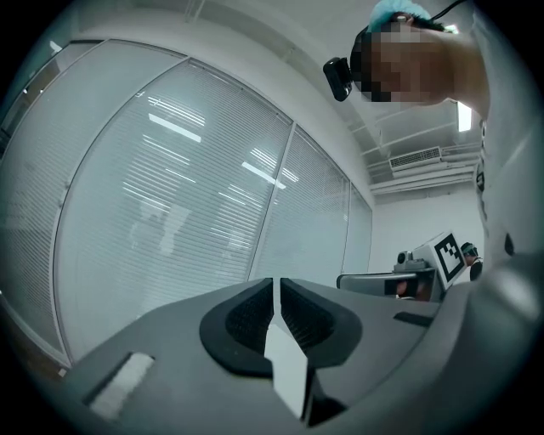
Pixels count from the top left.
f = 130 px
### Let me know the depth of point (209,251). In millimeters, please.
About 594mm.

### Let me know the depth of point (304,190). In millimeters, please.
About 1010mm.

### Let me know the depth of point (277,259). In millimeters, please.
About 808mm.

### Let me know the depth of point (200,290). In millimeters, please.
About 542mm.

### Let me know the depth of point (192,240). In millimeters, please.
About 551mm.

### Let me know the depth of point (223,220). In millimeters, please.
About 648mm.

